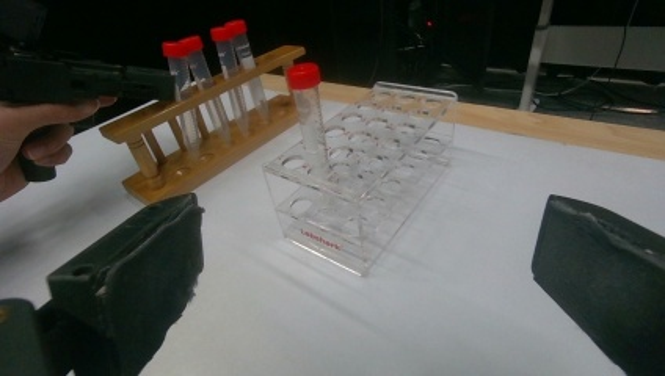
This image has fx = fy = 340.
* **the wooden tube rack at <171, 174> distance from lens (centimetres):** 35.3
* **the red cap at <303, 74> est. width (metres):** 0.020
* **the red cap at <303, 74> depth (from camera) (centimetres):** 21.2
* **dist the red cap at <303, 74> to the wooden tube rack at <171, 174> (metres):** 0.213
